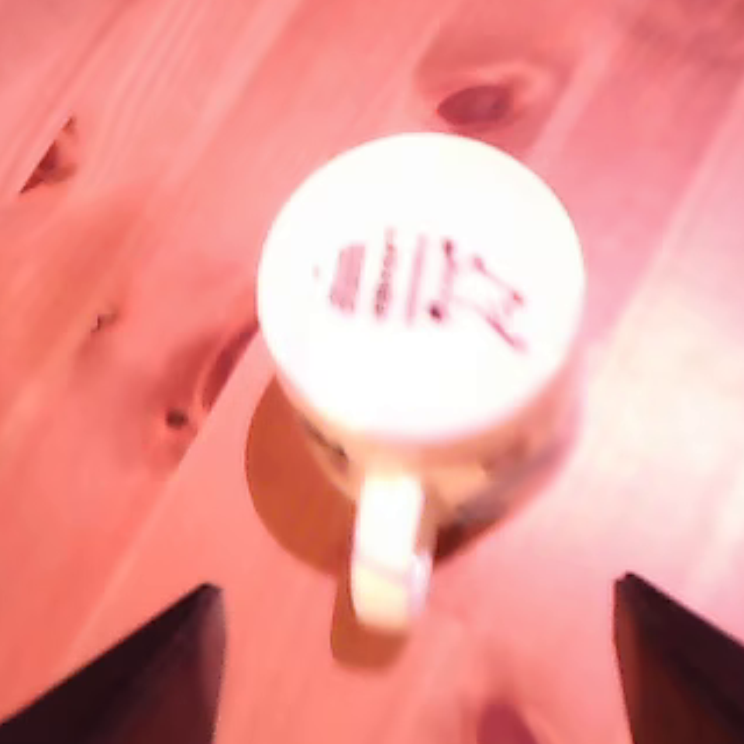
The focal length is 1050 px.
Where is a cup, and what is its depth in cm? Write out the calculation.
Location: (419, 277)
Endpoints: (298, 414), (580, 320)
Span in pixels = sqrt((580 - 298)^2 + (414 - 320)^2) = 297 px
Actual span: about 6.4 cm
Distance from the camera = focal length * actual span / span in pixels = 1050 * 6.4 / 297 = 22.6 cm
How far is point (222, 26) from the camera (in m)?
0.350
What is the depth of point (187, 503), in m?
0.302
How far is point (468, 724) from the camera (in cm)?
27.6
